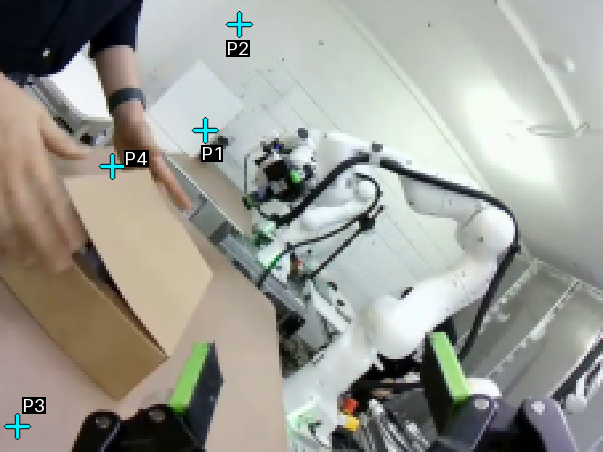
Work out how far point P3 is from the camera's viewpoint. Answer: Maybe 0.20 m.
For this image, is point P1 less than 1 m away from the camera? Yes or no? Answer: No.
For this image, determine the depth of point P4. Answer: About 0.75 m from the camera.
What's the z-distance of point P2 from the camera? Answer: 2.91 m.
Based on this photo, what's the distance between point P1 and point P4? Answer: Around 1.39 m.
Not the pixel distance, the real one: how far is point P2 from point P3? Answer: They're about 3.31 m apart.
